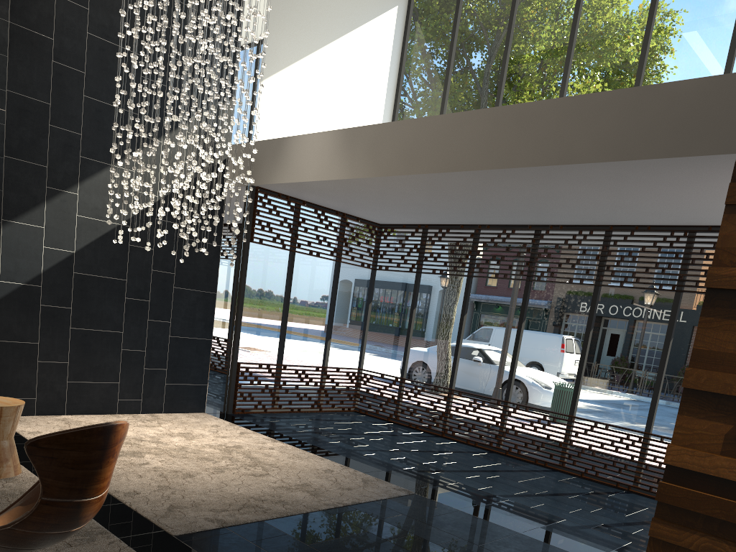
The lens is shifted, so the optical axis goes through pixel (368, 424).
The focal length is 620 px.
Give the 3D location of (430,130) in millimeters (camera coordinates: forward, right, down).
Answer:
(5594, 561, -2658)

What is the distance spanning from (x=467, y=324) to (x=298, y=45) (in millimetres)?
3976

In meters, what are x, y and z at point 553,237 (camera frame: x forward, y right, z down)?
(7.28, 2.18, -2.20)

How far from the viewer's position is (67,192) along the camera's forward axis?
19.8 feet

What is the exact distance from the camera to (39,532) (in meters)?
2.39

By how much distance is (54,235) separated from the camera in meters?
6.04

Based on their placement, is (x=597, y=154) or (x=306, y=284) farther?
(x=306, y=284)

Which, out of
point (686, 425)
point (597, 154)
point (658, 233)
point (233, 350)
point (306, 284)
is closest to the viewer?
point (686, 425)

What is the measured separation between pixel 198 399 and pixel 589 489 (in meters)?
4.66

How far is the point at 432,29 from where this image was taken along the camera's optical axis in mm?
8383

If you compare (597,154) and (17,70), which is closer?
(597,154)

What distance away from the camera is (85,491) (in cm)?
239

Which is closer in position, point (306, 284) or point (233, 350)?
point (233, 350)

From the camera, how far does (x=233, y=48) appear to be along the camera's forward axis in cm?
541

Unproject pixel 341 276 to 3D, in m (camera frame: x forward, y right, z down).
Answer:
(8.84, -0.38, -2.12)

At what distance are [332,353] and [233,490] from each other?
4.57m

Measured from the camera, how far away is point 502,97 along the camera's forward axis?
7.69 meters

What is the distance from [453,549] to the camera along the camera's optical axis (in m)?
4.20

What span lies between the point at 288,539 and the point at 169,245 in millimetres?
4362

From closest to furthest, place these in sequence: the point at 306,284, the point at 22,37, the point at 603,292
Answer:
the point at 22,37 < the point at 603,292 < the point at 306,284

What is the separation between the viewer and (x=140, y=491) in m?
4.43

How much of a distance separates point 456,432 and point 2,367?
5237 millimetres

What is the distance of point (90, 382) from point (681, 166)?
228 inches
